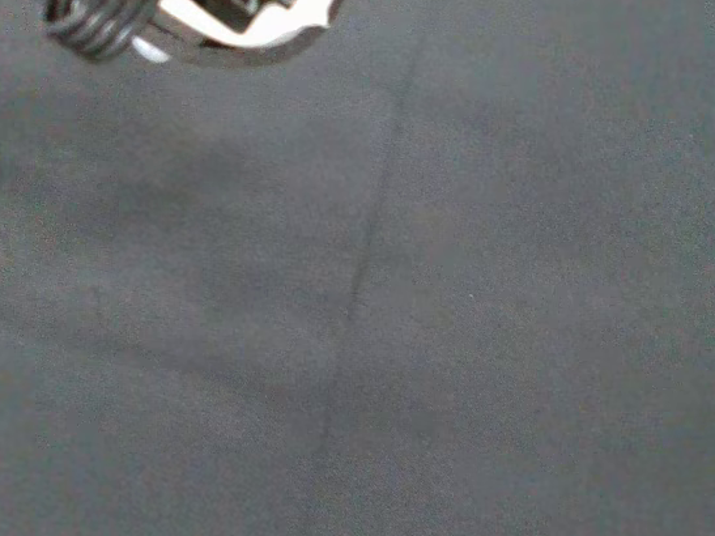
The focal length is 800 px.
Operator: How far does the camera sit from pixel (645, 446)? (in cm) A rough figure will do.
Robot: 30 cm
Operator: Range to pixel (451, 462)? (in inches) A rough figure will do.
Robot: 11 in
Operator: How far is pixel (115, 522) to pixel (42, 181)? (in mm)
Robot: 127 mm
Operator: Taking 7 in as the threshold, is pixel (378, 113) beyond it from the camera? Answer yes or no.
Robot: Yes
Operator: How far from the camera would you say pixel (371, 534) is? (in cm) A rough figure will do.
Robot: 27 cm
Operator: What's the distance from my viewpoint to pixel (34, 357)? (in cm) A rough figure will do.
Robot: 27 cm
